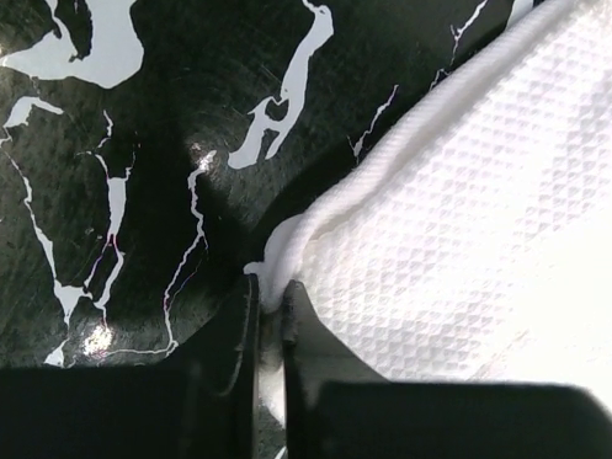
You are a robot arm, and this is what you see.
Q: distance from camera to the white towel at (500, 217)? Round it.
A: ~16 cm
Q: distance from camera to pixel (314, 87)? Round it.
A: ~14 cm
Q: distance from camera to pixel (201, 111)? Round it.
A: ~13 cm
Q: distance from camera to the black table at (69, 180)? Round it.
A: ~12 cm
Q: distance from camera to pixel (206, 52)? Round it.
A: ~13 cm
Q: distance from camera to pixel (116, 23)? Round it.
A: ~12 cm
